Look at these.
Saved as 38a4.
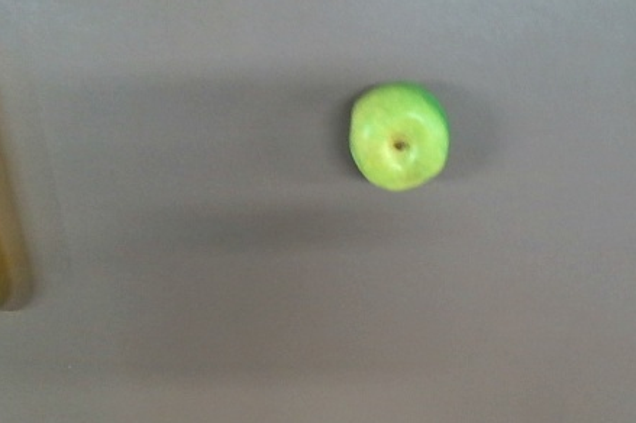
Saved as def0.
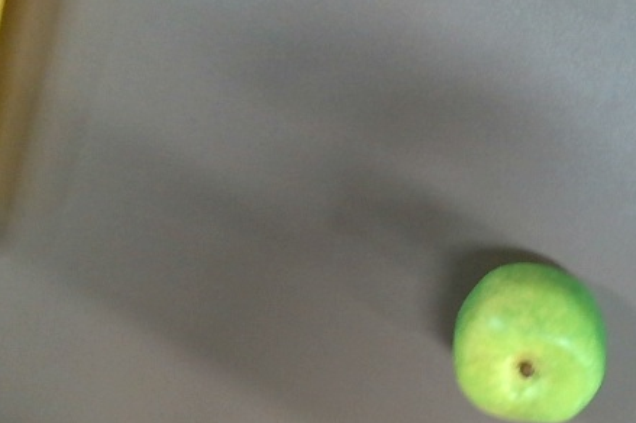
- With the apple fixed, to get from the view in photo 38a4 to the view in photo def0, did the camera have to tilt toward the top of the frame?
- yes
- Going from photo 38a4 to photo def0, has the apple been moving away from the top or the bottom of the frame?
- the top
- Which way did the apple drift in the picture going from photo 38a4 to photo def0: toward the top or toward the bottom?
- toward the bottom
